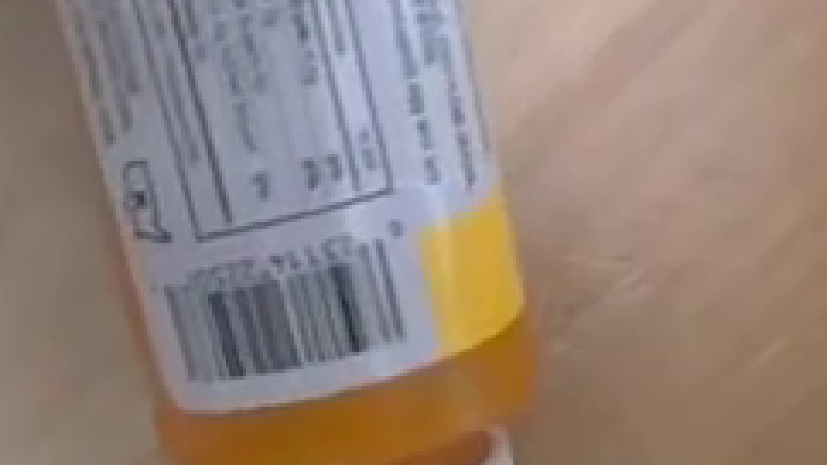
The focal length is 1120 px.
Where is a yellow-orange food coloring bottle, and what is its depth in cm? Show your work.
Location: (278, 124)
Endpoints: (142, 308), (512, 222)
Size in the image = √((512 - 142)² + (308 - 222)²) = 380 px
True size ≈ 3.2 cm
Depth = focal length × true size / size in the image = 1120 × 3.2 / 380 = 9.4 cm
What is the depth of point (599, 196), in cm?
12.0
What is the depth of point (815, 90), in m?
0.12
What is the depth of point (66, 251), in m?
0.12
